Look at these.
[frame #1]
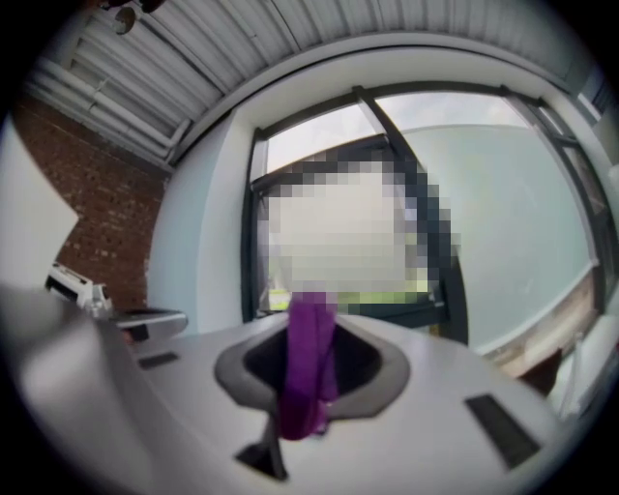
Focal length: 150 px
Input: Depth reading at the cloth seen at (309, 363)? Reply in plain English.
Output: It's about 76 mm away.
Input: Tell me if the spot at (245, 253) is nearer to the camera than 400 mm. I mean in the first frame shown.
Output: Nope.
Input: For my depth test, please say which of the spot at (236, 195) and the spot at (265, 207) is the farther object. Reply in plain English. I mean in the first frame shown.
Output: The spot at (265, 207) sits farther back.
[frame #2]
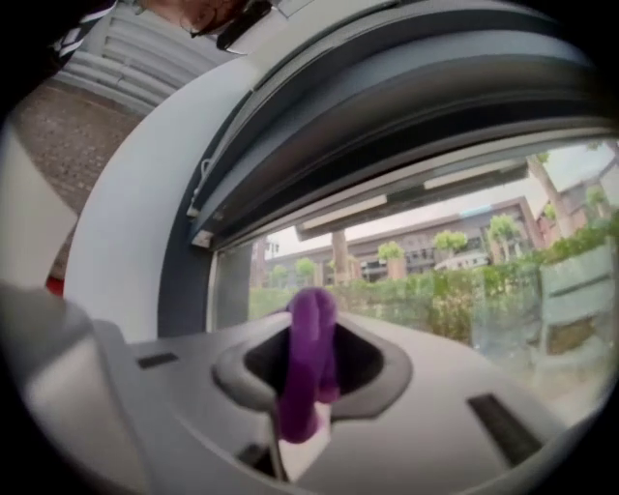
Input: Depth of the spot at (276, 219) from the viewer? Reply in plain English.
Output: It's about 188 mm away.
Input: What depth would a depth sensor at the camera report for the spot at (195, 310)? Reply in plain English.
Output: Close to 275 mm.
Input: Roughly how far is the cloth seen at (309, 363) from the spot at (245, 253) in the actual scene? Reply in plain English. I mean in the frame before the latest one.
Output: Roughly 734 mm in a straight line.
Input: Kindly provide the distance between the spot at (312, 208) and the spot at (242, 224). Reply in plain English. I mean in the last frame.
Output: Best guess: 135 mm.
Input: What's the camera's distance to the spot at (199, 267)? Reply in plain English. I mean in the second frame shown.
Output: About 303 mm.
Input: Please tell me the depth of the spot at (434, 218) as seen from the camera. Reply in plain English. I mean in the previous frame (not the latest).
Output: 416 mm.
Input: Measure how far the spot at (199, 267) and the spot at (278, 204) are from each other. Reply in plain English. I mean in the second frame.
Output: About 286 mm, straight-line.
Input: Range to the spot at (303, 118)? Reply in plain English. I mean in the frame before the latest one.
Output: I'd estimate 923 mm.
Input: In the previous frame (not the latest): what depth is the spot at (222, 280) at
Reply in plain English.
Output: I'd estimate 593 mm.
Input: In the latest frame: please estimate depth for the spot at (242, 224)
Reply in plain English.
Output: Depth: 228 mm.
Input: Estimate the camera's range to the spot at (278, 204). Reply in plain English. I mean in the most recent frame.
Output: Estimated at 172 mm.
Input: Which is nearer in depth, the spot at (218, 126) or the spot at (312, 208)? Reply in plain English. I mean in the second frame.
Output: The spot at (312, 208), it seems.
